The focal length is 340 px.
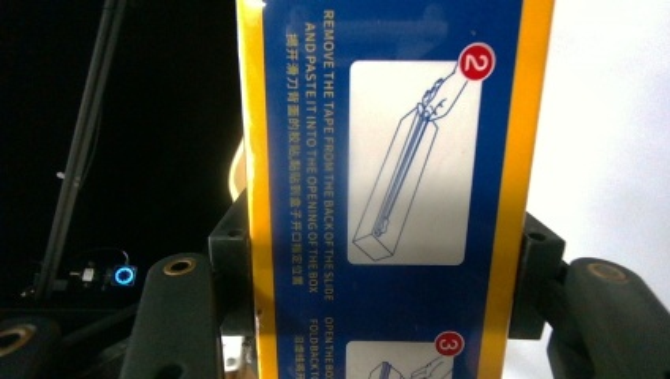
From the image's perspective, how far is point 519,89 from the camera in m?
0.065

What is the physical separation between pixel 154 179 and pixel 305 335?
3.697ft

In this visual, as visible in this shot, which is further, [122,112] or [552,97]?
[122,112]

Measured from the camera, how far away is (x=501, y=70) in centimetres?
6.4

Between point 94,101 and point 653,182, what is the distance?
1.099 metres

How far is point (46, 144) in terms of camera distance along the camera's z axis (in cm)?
90.3

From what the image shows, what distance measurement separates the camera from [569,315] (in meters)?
0.065

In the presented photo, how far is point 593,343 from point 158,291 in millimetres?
73

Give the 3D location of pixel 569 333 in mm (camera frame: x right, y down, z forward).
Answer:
(45, 28, 65)

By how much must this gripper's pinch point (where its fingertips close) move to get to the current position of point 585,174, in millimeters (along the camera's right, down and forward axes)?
(183, -18, 148)

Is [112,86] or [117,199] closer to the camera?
[112,86]

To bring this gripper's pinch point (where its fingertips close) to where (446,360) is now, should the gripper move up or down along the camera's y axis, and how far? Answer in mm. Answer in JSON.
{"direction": "down", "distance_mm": 34}

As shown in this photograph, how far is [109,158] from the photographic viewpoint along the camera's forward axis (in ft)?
3.225

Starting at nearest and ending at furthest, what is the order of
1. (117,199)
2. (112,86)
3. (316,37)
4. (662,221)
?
(316,37)
(662,221)
(112,86)
(117,199)

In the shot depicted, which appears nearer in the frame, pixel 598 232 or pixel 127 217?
pixel 598 232

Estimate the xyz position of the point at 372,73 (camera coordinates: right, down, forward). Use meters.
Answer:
(0.007, -0.022, 0.065)

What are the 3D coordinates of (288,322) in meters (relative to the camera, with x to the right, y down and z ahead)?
(-0.010, 0.031, 0.078)

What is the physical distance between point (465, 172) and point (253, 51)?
0.047 m

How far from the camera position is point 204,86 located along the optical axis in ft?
3.219

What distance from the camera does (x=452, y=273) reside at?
0.074 meters

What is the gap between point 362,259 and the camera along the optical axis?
0.243 feet

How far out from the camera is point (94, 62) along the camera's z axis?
2.811ft

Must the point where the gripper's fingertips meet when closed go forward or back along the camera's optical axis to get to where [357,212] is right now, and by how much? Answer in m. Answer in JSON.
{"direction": "back", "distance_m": 0.041}

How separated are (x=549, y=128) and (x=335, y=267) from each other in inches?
11.44

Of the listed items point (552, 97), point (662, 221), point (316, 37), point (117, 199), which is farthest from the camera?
point (117, 199)

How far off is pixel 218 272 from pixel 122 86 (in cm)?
104.2

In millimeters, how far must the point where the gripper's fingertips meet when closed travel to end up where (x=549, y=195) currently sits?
235
